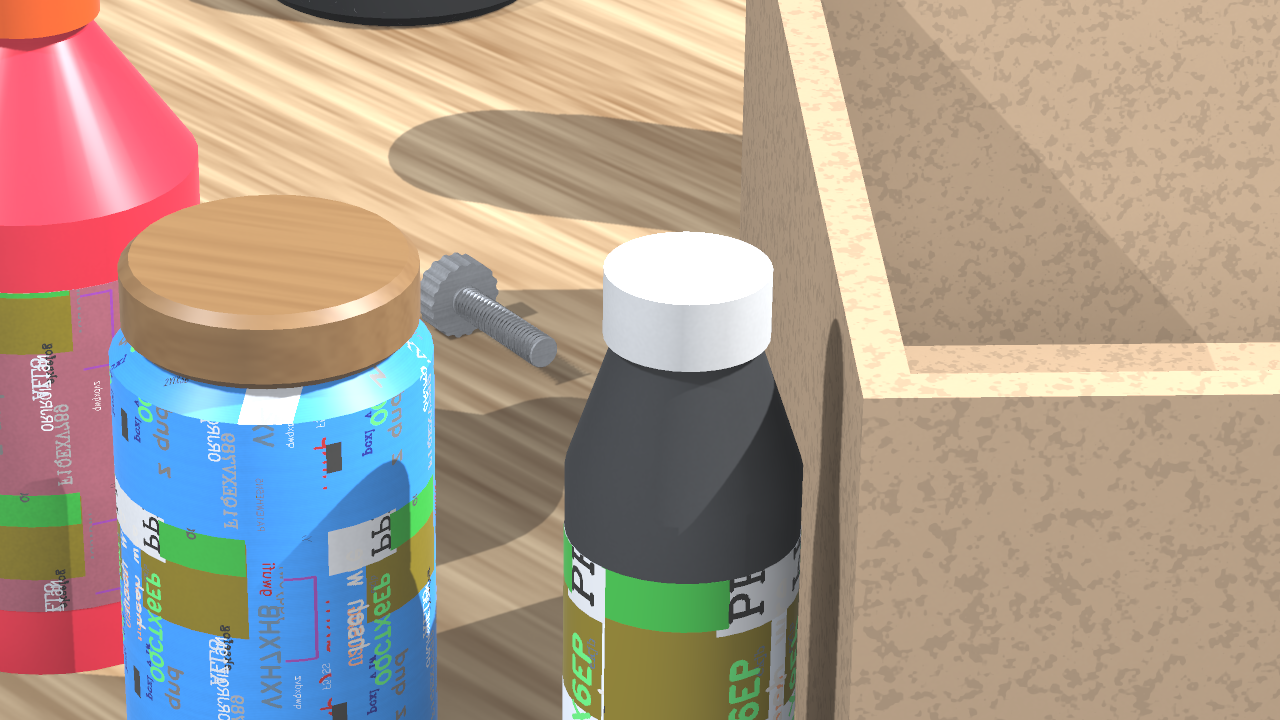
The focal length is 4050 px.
From where the picture was taken, the bolt @ (474, 306) is about 37.9 in away.
Measured from the camera, the jar @ (275, 466) is 29.0 in away.
The distance from the camera to the bottle @ (683, 496) comes out to 28.0 in.
How much farther the surface at (1002, 33) is than the surface at (295, 592) from the camera: 7.2 in.
From the lens, the surface at (138, 390) is about 29.3 in away.
From the camera, the surface at (707, 102) is more distant than the surface at (249, 428) by 14.6 in.
The distance from the camera to the surface at (203, 325) is 28.7 in.
The surface at (190, 547) is at a depth of 29.5 in.
